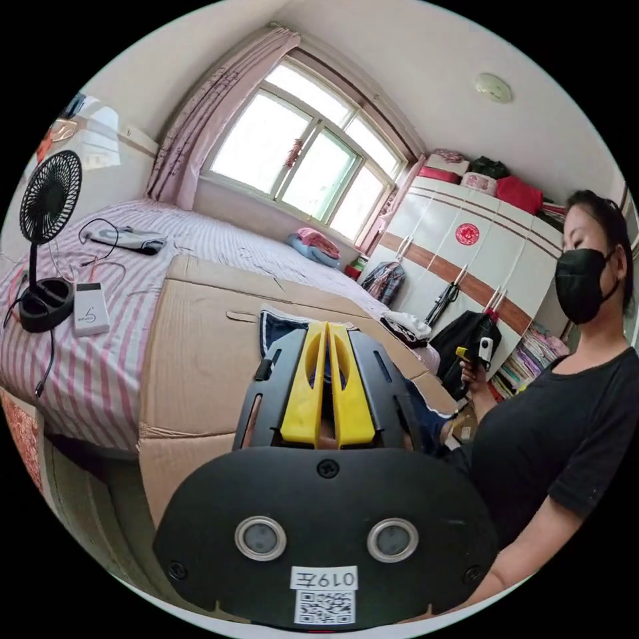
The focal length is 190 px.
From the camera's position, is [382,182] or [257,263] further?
[382,182]

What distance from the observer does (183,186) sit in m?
1.293

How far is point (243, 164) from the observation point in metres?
1.772

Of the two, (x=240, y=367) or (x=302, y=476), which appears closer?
(x=302, y=476)

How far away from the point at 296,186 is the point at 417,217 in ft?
6.545

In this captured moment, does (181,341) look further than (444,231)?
No

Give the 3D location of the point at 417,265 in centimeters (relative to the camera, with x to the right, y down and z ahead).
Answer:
(144.7, -89.7, 256.8)

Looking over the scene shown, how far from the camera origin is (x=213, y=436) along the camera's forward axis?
231 millimetres

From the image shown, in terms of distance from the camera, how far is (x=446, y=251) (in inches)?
87.36

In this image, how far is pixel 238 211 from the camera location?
1.917 meters

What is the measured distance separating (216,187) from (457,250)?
3.192 m

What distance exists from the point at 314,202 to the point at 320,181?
1.238 feet

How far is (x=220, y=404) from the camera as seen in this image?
0.286 m

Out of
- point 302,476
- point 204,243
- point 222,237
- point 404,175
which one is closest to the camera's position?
point 302,476

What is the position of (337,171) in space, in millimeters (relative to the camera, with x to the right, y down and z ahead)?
(256, -2581, 2536)

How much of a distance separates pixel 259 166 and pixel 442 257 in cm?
285.1

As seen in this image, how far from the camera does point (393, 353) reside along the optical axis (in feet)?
3.039

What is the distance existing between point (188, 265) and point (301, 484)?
0.833 m

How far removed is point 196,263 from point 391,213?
3471 millimetres

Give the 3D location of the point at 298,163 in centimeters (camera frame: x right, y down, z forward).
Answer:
(-33.9, -233.3, 211.0)

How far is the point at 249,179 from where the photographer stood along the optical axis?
1946mm

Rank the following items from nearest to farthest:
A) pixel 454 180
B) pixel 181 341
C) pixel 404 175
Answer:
pixel 181 341 → pixel 454 180 → pixel 404 175

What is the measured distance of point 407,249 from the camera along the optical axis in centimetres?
270.0
